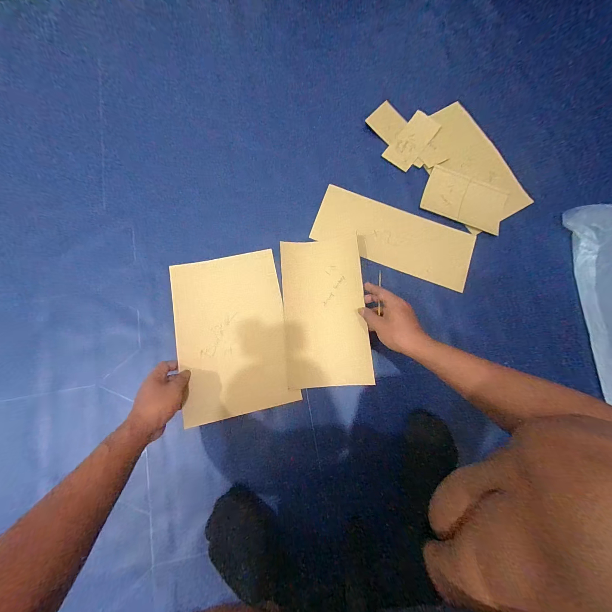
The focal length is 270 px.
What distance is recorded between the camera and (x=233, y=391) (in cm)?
49.7

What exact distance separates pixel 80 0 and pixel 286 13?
506 mm

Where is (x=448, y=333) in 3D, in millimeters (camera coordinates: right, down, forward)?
(292, 57, 552)

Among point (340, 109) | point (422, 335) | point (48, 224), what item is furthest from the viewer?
point (340, 109)

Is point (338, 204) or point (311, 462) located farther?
point (338, 204)

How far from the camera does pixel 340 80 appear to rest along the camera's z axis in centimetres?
64.3

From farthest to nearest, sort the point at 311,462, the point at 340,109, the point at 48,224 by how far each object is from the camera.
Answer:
1. the point at 340,109
2. the point at 48,224
3. the point at 311,462

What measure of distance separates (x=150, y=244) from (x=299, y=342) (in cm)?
40.5

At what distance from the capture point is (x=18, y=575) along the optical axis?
0.732ft

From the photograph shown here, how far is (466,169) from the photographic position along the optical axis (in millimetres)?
614

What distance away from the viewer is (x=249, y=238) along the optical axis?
681 mm

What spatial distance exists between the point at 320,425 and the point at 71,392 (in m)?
0.460

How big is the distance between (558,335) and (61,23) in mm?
1336

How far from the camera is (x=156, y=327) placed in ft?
1.844

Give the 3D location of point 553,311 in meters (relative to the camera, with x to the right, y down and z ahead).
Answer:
(0.541, 0.012, 0.589)

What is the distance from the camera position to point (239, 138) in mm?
670

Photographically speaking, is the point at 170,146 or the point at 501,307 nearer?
the point at 501,307

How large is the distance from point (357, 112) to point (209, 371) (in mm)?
659

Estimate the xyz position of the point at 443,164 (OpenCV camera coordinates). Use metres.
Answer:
(0.314, -0.323, 0.616)

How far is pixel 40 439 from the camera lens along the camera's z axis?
0.490m

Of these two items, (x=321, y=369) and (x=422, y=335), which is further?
(x=321, y=369)

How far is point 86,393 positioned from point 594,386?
990 millimetres

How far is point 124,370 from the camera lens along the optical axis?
1.691ft
